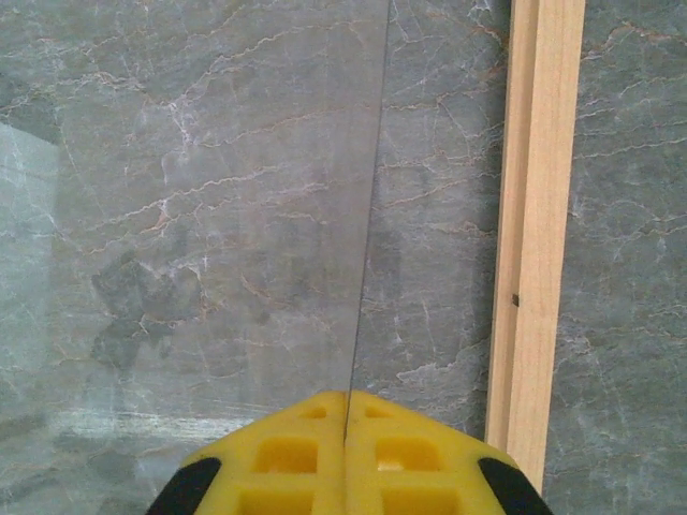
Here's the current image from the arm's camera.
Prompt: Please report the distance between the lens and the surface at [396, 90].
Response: 0.187 meters

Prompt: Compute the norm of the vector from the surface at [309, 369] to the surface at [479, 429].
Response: 0.092 meters

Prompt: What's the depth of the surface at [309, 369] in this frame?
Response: 0.209 meters

